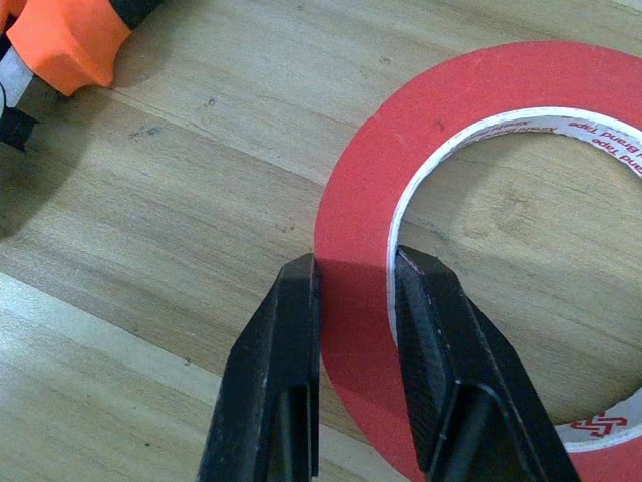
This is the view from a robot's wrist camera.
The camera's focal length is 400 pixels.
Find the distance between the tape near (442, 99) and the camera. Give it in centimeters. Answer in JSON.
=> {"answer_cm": 9.7}
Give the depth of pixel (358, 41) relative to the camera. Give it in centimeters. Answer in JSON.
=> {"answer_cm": 11.6}
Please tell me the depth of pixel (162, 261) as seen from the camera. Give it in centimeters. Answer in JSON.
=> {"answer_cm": 11.3}
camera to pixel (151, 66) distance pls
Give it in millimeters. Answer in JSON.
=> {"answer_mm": 116}
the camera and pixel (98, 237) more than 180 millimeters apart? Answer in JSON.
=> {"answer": false}
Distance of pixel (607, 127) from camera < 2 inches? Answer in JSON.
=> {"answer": false}
